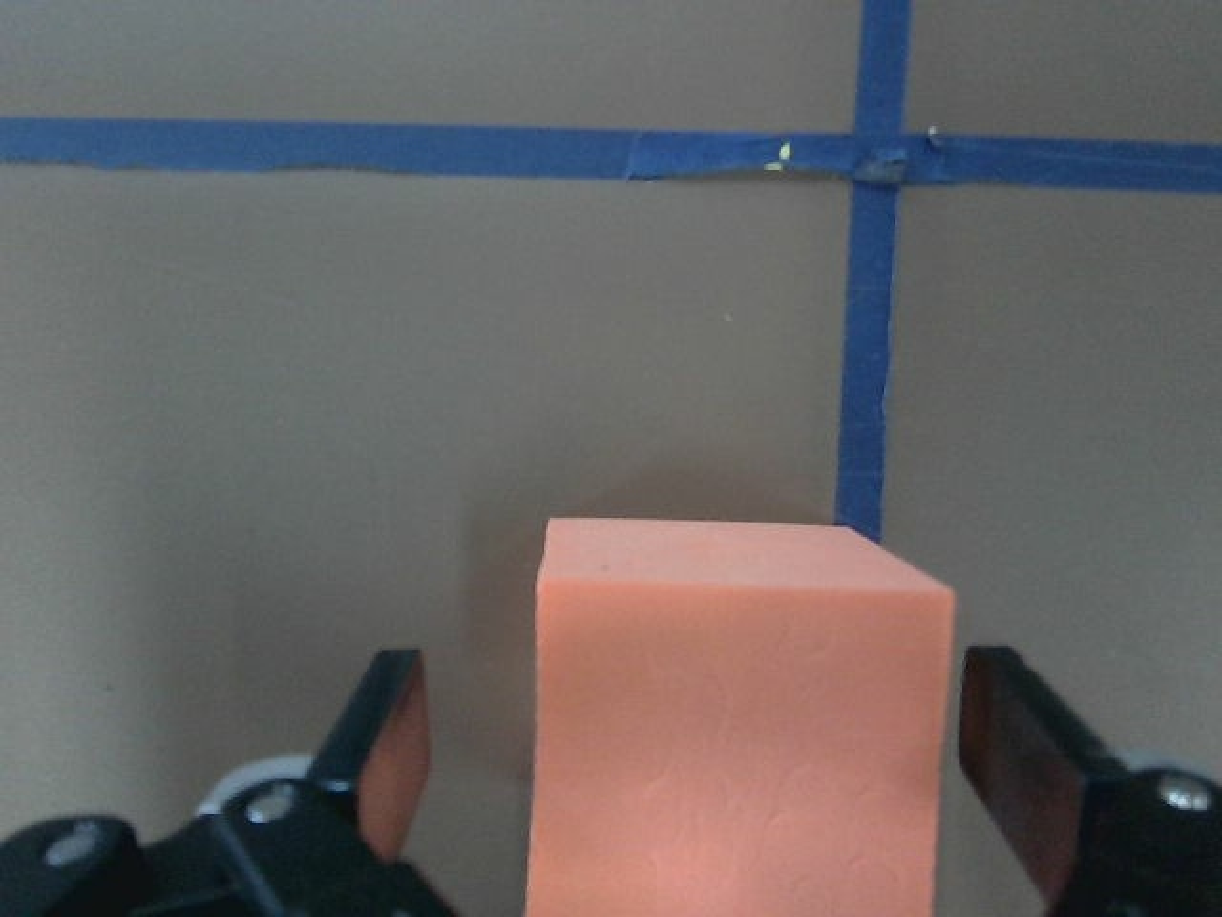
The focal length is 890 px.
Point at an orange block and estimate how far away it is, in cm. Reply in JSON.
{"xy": [745, 677], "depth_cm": 13.0}
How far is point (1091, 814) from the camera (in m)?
0.104
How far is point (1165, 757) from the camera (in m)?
0.195
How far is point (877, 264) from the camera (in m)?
0.185
